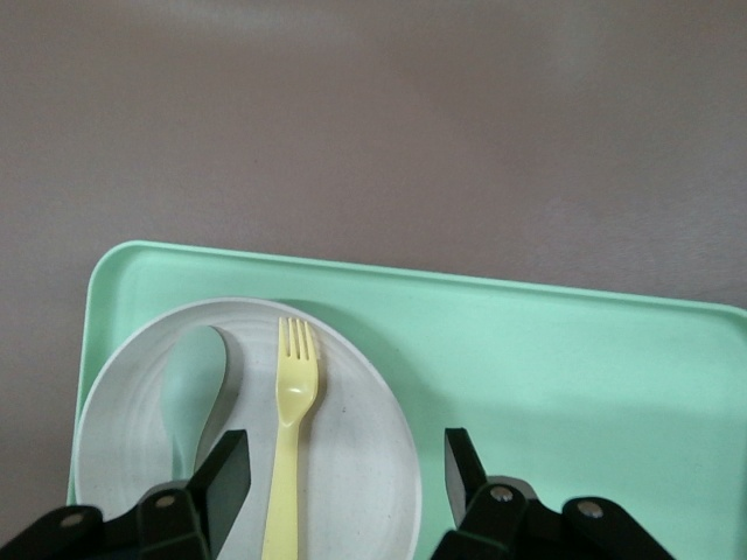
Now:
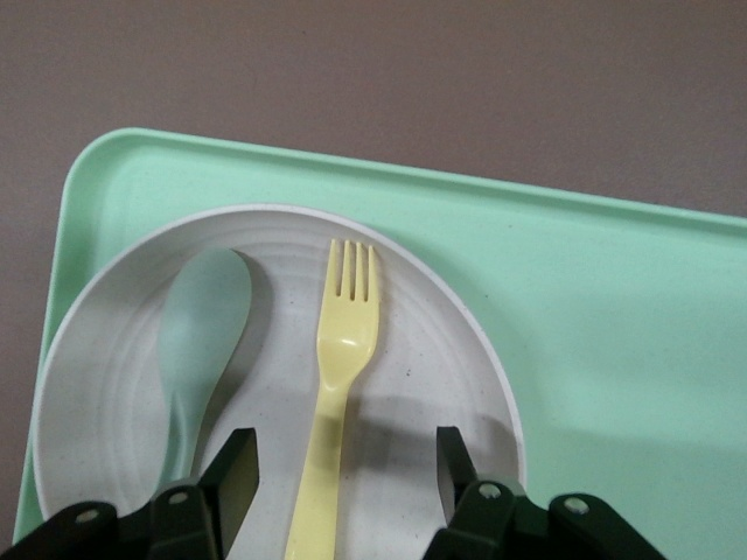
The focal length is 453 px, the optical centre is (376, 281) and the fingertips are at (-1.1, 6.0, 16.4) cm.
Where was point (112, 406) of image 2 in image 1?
[131, 445]
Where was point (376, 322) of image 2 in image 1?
[316, 375]
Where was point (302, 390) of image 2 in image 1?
[267, 426]
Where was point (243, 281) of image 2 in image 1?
[219, 350]
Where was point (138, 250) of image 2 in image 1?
[143, 332]
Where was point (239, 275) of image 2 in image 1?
[217, 345]
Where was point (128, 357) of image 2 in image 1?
[141, 408]
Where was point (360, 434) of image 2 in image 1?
[312, 457]
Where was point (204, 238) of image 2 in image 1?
[190, 319]
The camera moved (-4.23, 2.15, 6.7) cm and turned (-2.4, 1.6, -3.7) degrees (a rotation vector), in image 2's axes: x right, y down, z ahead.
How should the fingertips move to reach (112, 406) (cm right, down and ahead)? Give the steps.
In image 1: (131, 445)
Lens distortion: small
Corrected for the turn = (131, 445) rotated by (2.4, -1.6, 3.7) degrees = (108, 410)
Parallax in x = 108 − 112 = -4 px, too small to triangulate
Estimated depth ≈ 19.6 cm
Right of the camera = (x − centre x) × depth ÷ focal length = (112 − 376) × 19.6 ÷ 453 = -11.4 cm
Down from the camera = (y − centre y) × depth ÷ focal length = (406 − 281) × 19.6 ÷ 453 = 5.4 cm
Offset = (right, down, depth) − fingertips = (-11.4, 5.4, 19.6) − (-1.1, 6.0, 16.4) = (-10.3, -0.6, 3.2) cm
Would the fingertips close on that exact spot? no
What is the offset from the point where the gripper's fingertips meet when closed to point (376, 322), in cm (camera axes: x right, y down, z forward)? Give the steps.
In image 1: (316, 375)
Lens distortion: small
Corrected for the turn = (316, 375) rotated by (2.4, -1.6, 3.7) degrees = (298, 351)
Parallax in x = 298 − 376 = -78 px
Pixels from centre = 298 − 376 = -78 px
Depth = (focal length × move right − pixels from centre × move ahead) ÷ parallax = (453 × (-4.23) − (-78) × 6.7) ÷ (-78) = (-1916.19 − (-522.6)) ÷ (-78) = -1393.59 ÷ (-78) = 17.9 cm
Right of the camera = (x − centre x) × depth ÷ focal length = (376 − 376) × 17.9 ÷ 453 = 0.0 cm
Down from the camera = (y − centre y) × depth ÷ focal length = (322 − 281) × 17.9 ÷ 453 = 1.6 cm
Offset = (right, down, depth) − fingertips = (0.0, 1.6, 17.9) − (-1.1, 6.0, 16.4) = (1.1, -4.4, 1.5) cm
Would the fingertips close on that exact spot? no
